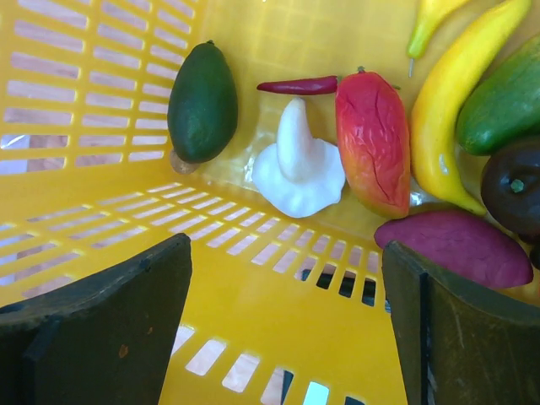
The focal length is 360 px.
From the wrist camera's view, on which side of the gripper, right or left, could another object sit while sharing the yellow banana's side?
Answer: right
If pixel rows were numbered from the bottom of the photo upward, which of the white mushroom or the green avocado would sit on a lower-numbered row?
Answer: the white mushroom
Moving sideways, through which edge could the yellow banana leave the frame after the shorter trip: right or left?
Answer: right
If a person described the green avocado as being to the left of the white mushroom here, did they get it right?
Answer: yes
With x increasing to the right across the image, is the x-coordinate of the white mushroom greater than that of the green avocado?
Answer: yes
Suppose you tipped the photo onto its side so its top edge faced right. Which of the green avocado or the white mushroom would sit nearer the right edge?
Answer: the green avocado
